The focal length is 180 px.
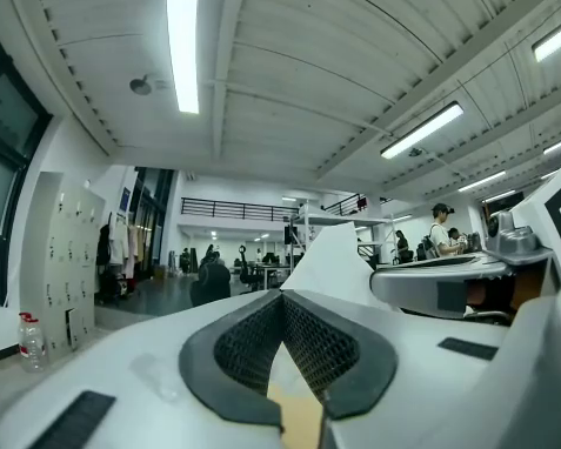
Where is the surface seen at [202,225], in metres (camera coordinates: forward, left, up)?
(4.257, 1.940, -0.040)

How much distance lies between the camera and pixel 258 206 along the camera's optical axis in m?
4.616

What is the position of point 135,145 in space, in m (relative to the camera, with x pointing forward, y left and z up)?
(2.223, 2.354, 1.225)

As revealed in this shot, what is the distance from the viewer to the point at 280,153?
2709 millimetres

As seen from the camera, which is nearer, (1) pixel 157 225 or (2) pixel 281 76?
(2) pixel 281 76

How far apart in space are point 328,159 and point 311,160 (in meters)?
0.307

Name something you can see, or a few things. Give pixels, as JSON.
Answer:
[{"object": "tissue", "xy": [331, 253]}]

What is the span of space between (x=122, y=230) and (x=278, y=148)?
9.512ft

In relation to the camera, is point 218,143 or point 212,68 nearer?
point 212,68

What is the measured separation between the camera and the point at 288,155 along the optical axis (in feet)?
9.100

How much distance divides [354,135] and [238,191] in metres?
3.245

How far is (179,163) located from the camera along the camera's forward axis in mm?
2506

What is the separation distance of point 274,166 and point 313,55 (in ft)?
6.470

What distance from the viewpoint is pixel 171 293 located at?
355.7 cm

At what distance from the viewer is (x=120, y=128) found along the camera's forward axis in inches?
70.65

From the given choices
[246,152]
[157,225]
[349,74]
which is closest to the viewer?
[349,74]

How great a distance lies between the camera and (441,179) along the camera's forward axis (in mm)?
3370

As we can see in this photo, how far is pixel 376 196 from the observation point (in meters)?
3.764
